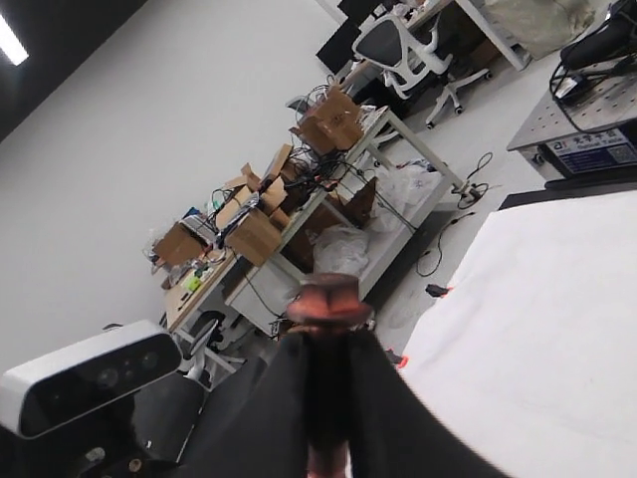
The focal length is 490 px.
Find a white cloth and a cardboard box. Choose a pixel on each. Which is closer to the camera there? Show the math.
White cloth: pixel (523, 358), depth ≈ 53.1 cm
Cardboard box: pixel (255, 238), depth ≈ 240.3 cm
Comparison: 53.1 < 240.3
Closer to the camera: white cloth
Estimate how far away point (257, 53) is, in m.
4.075
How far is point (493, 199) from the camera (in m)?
2.426
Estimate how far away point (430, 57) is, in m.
3.447
